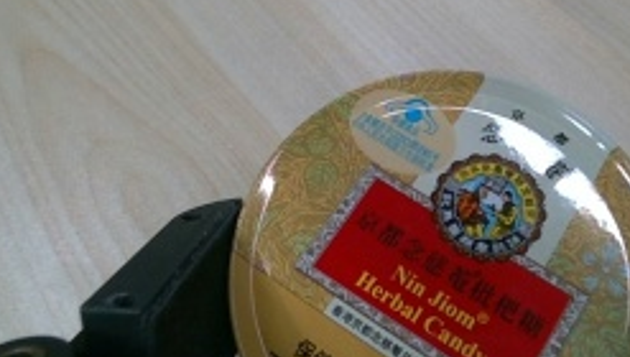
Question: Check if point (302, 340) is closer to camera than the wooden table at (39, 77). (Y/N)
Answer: Y.

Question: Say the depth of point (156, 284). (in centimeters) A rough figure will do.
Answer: 7

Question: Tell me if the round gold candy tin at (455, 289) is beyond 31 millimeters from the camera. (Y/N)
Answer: Y.

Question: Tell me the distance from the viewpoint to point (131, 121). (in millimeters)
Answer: 147

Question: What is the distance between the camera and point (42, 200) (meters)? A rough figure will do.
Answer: 0.14

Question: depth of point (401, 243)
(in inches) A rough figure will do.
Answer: 3

